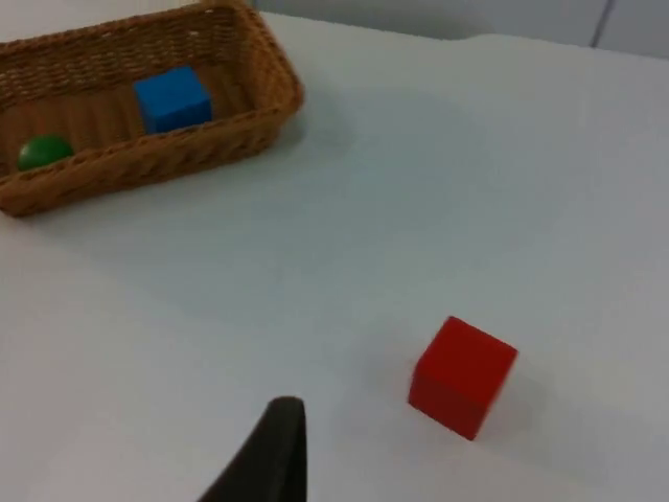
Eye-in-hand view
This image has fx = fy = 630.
### In terms of distance to the camera, which is greater: the point at (563, 94) or the point at (499, 405)? Answer in a sentence.
My answer is the point at (563, 94).

### whether the point at (279, 266) is farther from the viewer than the point at (361, 451)
Return a boolean.
True

### What's the z-distance of the point at (214, 340) from the camera, in inches? Answer in a sentence.
Its depth is about 18.0 inches.

### Estimate the distance between the camera and the point at (650, 380). In inches, please. Tell me briefly.
Looks like 17.4 inches.

### I want to know how far the point at (646, 335) is from the camera. In inches, please. Answer in a sentence.
The depth is 18.3 inches.

